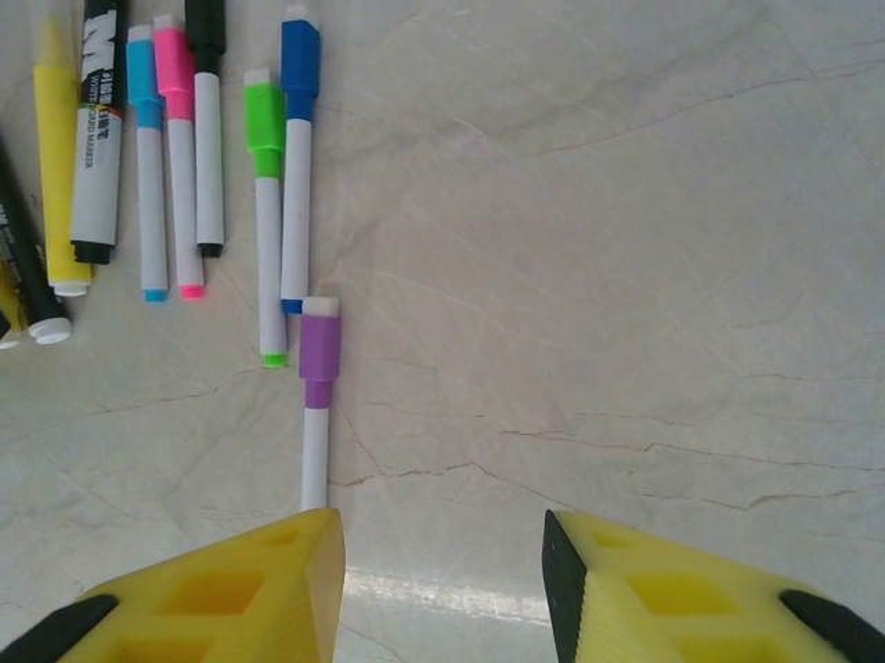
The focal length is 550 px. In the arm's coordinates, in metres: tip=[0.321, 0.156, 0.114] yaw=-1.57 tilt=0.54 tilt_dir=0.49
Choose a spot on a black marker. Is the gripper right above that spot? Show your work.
Black marker: pixel (22, 254)
Where the gripper would land: (522, 436)
Offset right in the picture ≈ -0.219 m
Offset up in the picture ≈ 0.074 m
Picture right, in the arm's axes = (cos(yaw), sin(yaw)) = (cos(-1.57), sin(-1.57)) = (0.001, -1.000)
Picture up, in the arm's axes = (-sin(yaw), cos(yaw)) = (1.000, 0.001)
Move = offset right · picture right + offset up · picture up = -0.219 · (0.001, -1.000) + 0.074 · (1.000, 0.001) = (0.074, 0.219) m
New position = tip + move = (0.321, 0.156) + (0.074, 0.219) = (0.395, 0.375) m
Distance to move = √(0.074² + 0.219²) = 0.231 m
Lined up (within 0.02 m)? 0.231 ≥ 0.02, so no
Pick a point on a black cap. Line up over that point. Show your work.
Black cap: pixel (203, 28)
Where the gripper would land: (522, 436)
Offset right in the picture ≈ -0.120 m
Offset up in the picture ≈ 0.158 m
Picture right, in the arm's axes = (cos(yaw), sin(yaw)) = (cos(-1.57), sin(-1.57)) = (0.001, -1.000)
Picture up, in the arm's axes = (-sin(yaw), cos(yaw)) = (1.000, 0.001)
Move = offset right · picture right + offset up · picture up = -0.120 · (0.001, -1.000) + 0.158 · (1.000, 0.001) = (0.158, 0.120) m
New position = tip + move = (0.321, 0.156) + (0.158, 0.120) = (0.479, 0.276) m
Distance to move = √(0.158² + 0.120²) = 0.198 m
Lined up before the move (within 0.02 m)? 0.198 ≥ 0.02, so no
